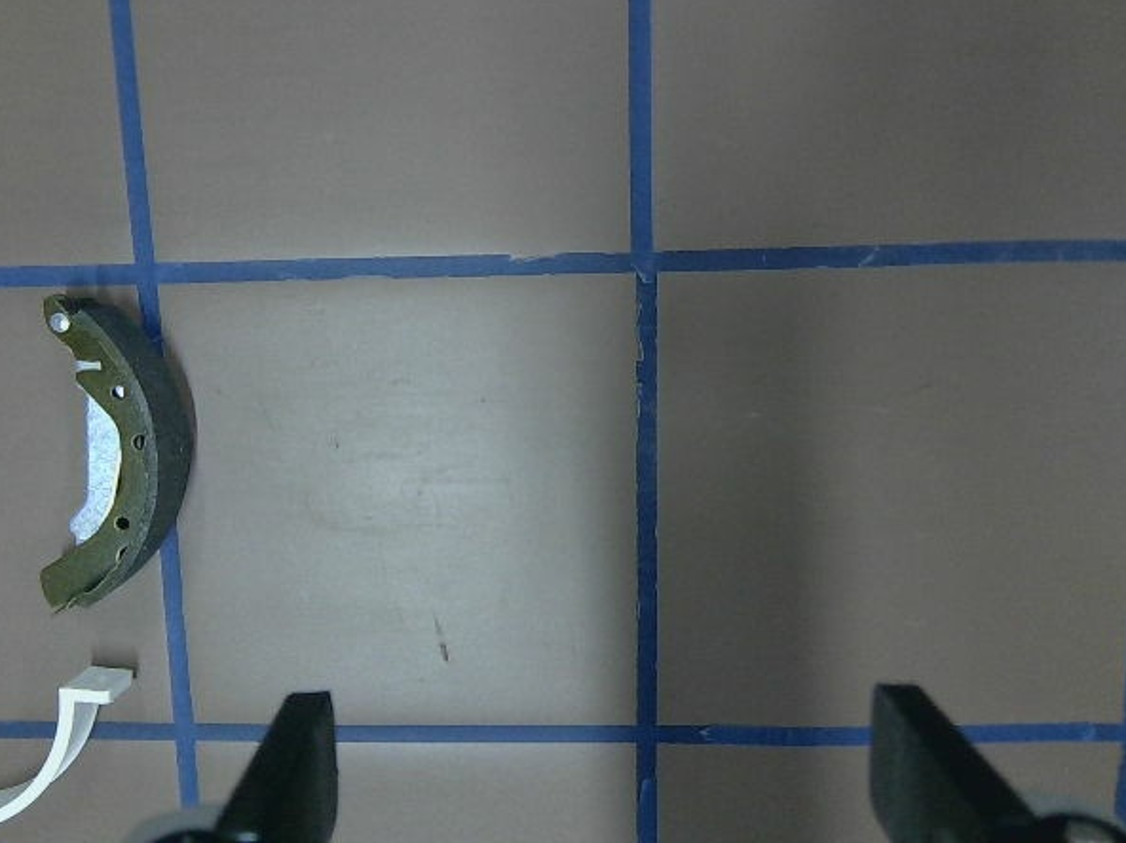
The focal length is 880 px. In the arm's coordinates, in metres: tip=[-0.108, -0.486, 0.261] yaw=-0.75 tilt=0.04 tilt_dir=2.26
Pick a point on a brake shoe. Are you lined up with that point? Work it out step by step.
Brake shoe: pixel (118, 456)
Where the gripper would land: (582, 448)
Gap right in the picture ≈ -0.226 m
Gap up in the picture ≈ 0.002 m
Picture right, in the arm's axes = (cos(yaw), sin(yaw)) = (cos(-0.75), sin(-0.75)) = (0.732, -0.682)
Picture up, in the arm's axes = (-sin(yaw), cos(yaw)) = (0.682, 0.732)
Move = gap right × picture right + gap up × picture up = -0.226 × (0.732, -0.682) + 0.002 × (0.682, 0.732) = (-0.164, 0.156) m
New position = tip + move = (-0.108, -0.486) + (-0.164, 0.156) = (-0.272, -0.330) m
Distance to move = √((-0.164)² + 0.156²) = 0.226 m
Lined up (within 0.02 m)? 0.226 ≥ 0.02, so no
